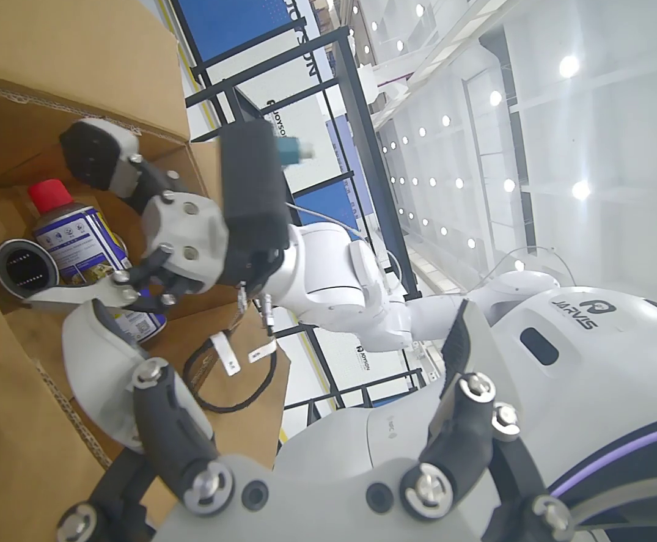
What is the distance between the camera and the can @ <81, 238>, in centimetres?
Relative to the camera, the can @ <81, 238> sits at a depth of 27.8 cm.

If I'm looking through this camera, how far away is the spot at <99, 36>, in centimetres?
The spot at <99, 36> sits 21.7 cm from the camera.

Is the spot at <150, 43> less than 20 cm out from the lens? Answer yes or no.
no

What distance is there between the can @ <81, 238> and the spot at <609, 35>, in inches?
The direct distance between the can @ <81, 238> and the spot at <609, 35> works out to 235.2 in.

